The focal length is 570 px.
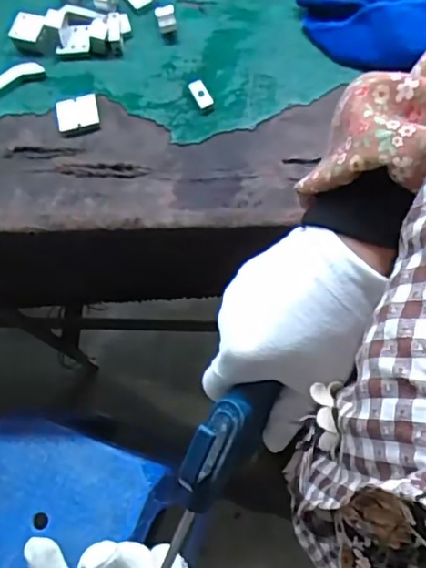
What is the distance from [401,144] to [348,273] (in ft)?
0.20

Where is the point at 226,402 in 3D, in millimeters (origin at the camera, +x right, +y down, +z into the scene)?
(7, 62, 295)

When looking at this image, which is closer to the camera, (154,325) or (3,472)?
(3,472)

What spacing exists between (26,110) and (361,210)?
1.708 ft

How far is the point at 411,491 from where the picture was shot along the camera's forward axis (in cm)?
17.2

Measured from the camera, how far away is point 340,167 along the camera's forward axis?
10.77 inches

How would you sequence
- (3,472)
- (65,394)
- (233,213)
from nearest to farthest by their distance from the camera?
(233,213), (3,472), (65,394)

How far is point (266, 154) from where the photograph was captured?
0.62 m

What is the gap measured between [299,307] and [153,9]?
1.805 feet

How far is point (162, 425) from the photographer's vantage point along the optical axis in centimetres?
126.1

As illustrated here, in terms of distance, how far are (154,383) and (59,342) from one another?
24.6 centimetres

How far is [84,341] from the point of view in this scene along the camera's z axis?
135.2 cm

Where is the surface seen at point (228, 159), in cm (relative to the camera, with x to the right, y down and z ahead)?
(1.6, -13.1, 62.1)

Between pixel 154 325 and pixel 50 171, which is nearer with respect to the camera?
pixel 50 171

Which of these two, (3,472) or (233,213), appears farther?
(3,472)

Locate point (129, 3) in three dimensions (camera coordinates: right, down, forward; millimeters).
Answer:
(-99, -334, 716)

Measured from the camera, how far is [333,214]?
286 mm

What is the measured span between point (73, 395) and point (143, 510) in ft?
1.77

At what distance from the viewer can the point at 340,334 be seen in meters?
0.28

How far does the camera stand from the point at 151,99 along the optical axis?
0.67m

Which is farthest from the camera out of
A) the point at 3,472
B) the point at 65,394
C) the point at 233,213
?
the point at 65,394

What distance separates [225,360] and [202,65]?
1.574ft

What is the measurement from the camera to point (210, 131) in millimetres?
645
